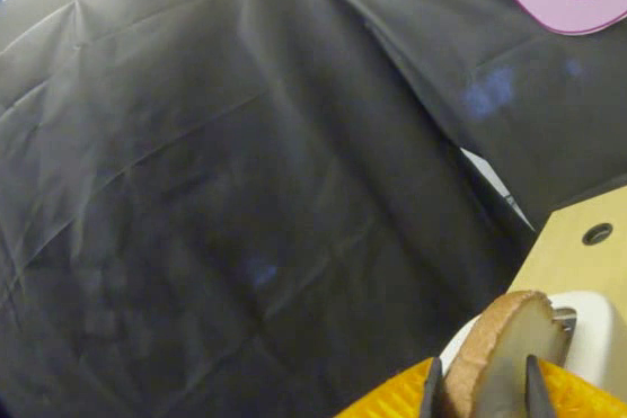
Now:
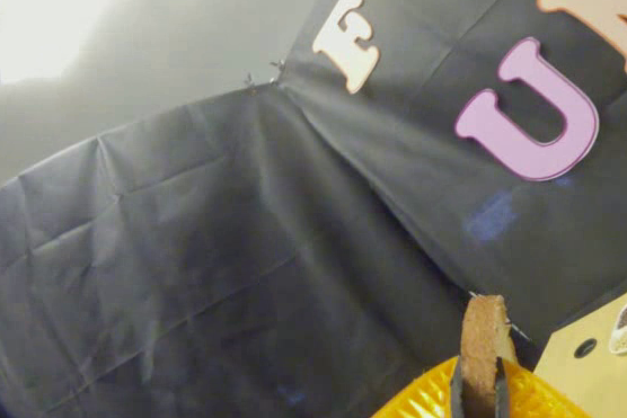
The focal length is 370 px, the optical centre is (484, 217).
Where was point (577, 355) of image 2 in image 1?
[587, 241]
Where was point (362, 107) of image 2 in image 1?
out of view
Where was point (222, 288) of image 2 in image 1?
[174, 136]
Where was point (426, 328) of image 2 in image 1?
[409, 186]
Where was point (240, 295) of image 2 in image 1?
[193, 142]
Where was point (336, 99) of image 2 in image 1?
out of view
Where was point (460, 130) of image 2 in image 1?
out of view
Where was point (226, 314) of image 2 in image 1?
[173, 166]
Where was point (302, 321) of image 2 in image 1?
[261, 172]
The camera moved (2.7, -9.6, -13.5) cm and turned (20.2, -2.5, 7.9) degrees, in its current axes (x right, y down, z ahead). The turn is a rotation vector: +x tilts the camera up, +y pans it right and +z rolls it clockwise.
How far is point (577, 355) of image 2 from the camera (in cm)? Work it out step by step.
In image 1: (587, 241)
Lens distortion: too large to triangulate
Depth ≈ 71.6 cm
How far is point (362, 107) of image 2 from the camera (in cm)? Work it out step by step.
In image 1: out of view, so can't triangulate
Depth ≈ 110.8 cm
